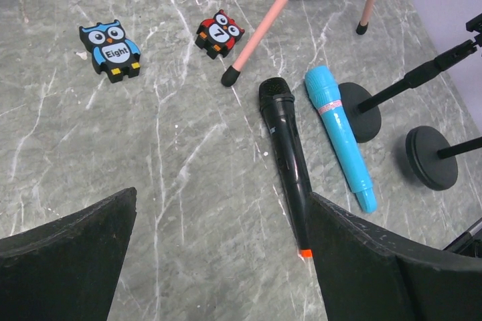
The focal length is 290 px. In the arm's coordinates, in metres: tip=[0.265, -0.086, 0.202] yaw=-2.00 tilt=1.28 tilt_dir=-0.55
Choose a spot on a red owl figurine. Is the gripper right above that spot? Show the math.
Red owl figurine: at (219, 33)
Going straight down, the gripper lands at: (156, 235)
Gap right in the picture ~ 0.052 m
Gap up in the picture ~ 0.281 m
Picture right, in the arm's axes = (cos(yaw), sin(yaw)) = (cos(-2.00), sin(-2.00)) = (-0.416, -0.909)
Picture up, in the arm's axes = (-sin(yaw), cos(yaw)) = (0.909, -0.416)
Move = gap right * picture right + gap up * picture up = 0.052 * (-0.416, -0.909) + 0.281 * (0.909, -0.416) = (0.234, -0.164) m
Goal = tip + move = (0.265, -0.086) + (0.234, -0.164) = (0.499, -0.250) m
Distance to move = sqrt(0.234**2 + (-0.164)**2) = 0.286 m
Lined up (within 0.02 m)? 0.286 >= 0.02, so no
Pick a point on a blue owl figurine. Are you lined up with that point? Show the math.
Blue owl figurine: at (114, 51)
Going straight down, the gripper lands at: (156, 235)
Gap right in the picture ~ -0.076 m
Gap up in the picture ~ 0.203 m
Picture right, in the arm's axes = (cos(yaw), sin(yaw)) = (cos(-2.00), sin(-2.00)) = (-0.416, -0.909)
Picture up, in the arm's axes = (-sin(yaw), cos(yaw)) = (0.909, -0.416)
Move = gap right * picture right + gap up * picture up = -0.076 * (-0.416, -0.909) + 0.203 * (0.909, -0.416) = (0.216, -0.015) m
Goal = tip + move = (0.265, -0.086) + (0.216, -0.015) = (0.481, -0.101) m
Distance to move = sqrt(0.216**2 + (-0.015)**2) = 0.217 m
Lined up (within 0.02 m)? 0.217 >= 0.02, so no
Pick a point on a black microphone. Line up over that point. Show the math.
Black microphone: at (276, 97)
Going straight down, the gripper lands at: (156, 235)
Gap right in the picture ~ 0.128 m
Gap up in the picture ~ 0.182 m
Picture right, in the arm's axes = (cos(yaw), sin(yaw)) = (cos(-2.00), sin(-2.00)) = (-0.416, -0.909)
Picture up, in the arm's axes = (-sin(yaw), cos(yaw)) = (0.909, -0.416)
Move = gap right * picture right + gap up * picture up = 0.128 * (-0.416, -0.909) + 0.182 * (0.909, -0.416) = (0.112, -0.192) m
Goal = tip + move = (0.265, -0.086) + (0.112, -0.192) = (0.377, -0.278) m
Distance to move = sqrt(0.112**2 + (-0.192)**2) = 0.222 m
Lined up before moving (within 0.02 m)? 0.222 >= 0.02, so no
